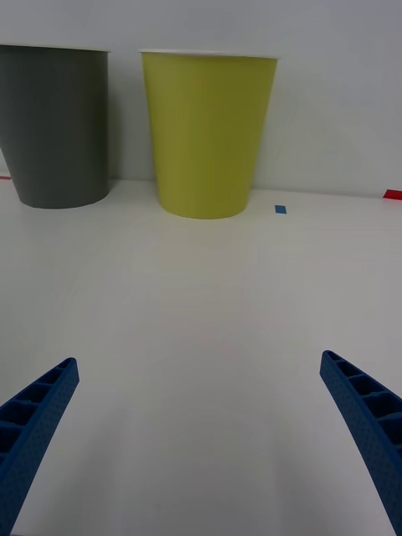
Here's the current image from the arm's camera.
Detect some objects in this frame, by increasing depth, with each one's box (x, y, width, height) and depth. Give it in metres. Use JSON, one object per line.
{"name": "yellow paper cup", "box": [142, 50, 135, 169], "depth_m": 0.444}
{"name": "dark gray paper cup", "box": [0, 45, 108, 164], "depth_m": 0.480}

